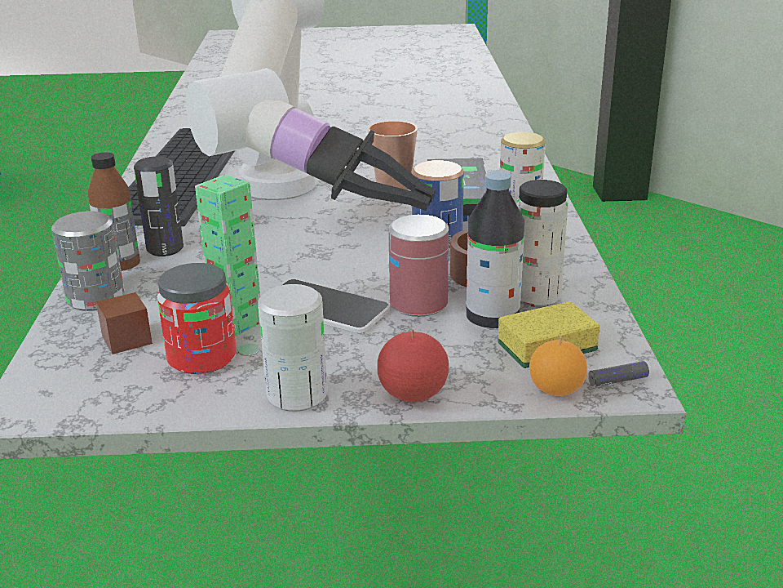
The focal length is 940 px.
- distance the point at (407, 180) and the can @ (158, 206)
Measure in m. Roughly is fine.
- 0.36 m
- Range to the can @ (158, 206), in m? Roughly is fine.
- 1.30 m
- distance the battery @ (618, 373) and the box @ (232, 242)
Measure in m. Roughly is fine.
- 0.46 m
